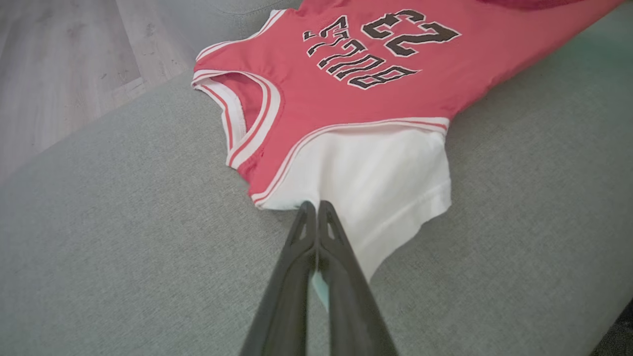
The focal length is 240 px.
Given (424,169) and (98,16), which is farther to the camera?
(98,16)

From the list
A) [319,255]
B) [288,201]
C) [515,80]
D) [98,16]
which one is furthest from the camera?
[98,16]

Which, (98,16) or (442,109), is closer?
(442,109)

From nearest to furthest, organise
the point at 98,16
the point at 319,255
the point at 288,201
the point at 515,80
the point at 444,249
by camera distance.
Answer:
the point at 319,255
the point at 288,201
the point at 444,249
the point at 515,80
the point at 98,16

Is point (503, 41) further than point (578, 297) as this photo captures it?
Yes

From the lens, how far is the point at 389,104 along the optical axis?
8.35 inches

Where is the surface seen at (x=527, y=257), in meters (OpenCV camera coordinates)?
(0.153, 0.050, 0.169)

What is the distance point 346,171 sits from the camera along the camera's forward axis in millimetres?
137

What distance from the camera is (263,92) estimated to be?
25.3 centimetres

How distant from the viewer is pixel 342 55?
0.882 feet

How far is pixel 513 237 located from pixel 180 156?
0.294 metres

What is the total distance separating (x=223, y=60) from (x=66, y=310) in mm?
299

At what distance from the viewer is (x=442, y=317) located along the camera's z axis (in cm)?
15.7

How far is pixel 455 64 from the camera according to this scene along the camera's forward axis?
9.20 inches

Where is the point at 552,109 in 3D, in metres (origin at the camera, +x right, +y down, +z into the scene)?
(0.223, -0.074, 0.217)

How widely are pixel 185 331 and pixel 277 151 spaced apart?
0.488ft

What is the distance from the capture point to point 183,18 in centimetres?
63.7

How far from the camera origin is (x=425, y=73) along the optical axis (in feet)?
0.767

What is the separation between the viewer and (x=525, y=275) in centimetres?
16.4

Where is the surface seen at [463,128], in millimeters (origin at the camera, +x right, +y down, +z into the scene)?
(132, -54, 214)

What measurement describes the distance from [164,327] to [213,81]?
258mm

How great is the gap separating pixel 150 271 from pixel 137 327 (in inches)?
1.56

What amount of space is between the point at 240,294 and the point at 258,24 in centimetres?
49.9
